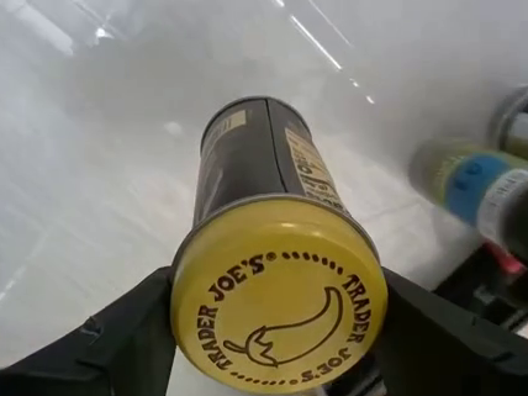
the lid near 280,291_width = 4.6 centimetres
